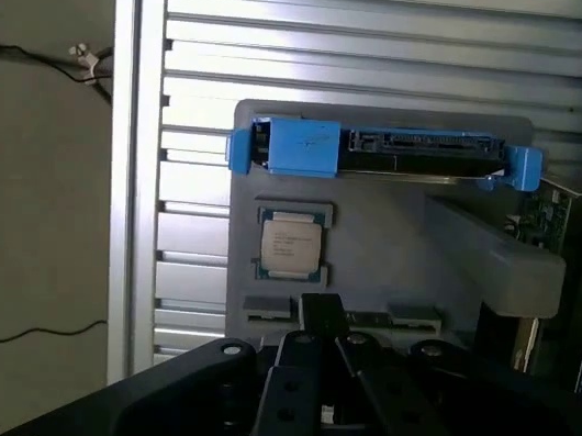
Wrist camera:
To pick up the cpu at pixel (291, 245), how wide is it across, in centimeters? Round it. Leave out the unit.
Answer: 4
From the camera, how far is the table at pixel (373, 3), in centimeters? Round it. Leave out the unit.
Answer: 30
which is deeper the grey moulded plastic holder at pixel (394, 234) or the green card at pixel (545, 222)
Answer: grey moulded plastic holder
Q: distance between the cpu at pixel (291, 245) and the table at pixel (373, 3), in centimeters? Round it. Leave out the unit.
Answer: 18
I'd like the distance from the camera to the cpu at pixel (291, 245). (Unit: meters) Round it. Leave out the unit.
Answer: 0.31
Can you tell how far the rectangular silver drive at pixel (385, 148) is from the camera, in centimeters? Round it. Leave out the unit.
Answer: 16
